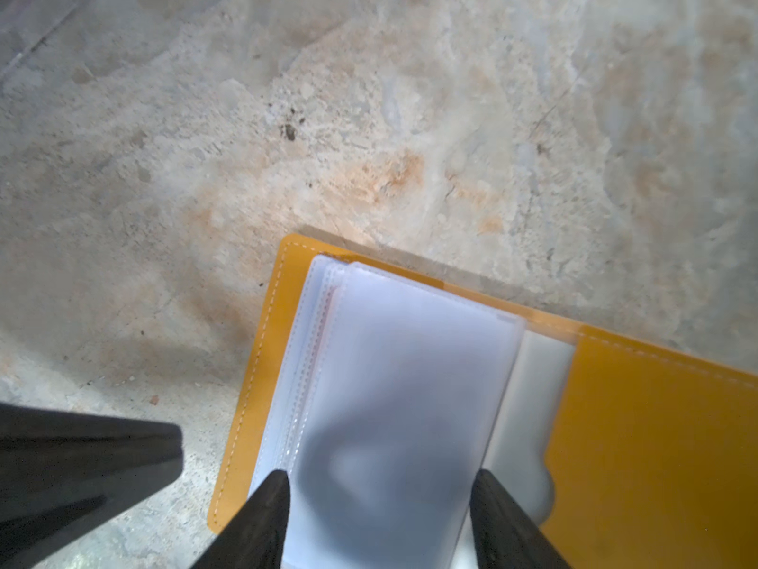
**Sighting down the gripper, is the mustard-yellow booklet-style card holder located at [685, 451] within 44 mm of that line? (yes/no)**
No.

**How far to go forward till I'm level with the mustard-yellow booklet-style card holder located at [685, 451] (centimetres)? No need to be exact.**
1 cm.

